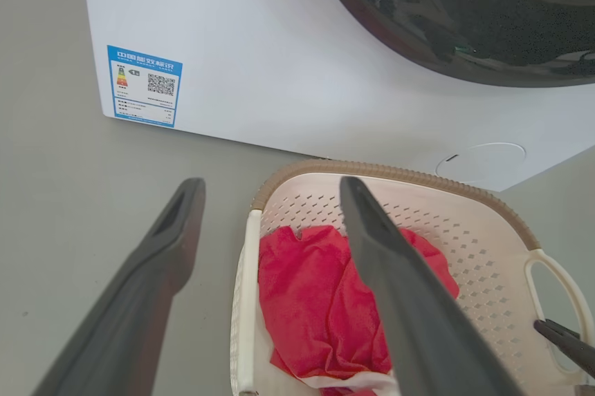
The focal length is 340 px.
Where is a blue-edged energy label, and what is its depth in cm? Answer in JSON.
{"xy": [144, 85], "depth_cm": 37.8}
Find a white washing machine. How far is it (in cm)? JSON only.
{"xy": [251, 37], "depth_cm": 32.9}
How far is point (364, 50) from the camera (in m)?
0.331
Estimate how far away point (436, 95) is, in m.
0.372
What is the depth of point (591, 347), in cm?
27.7
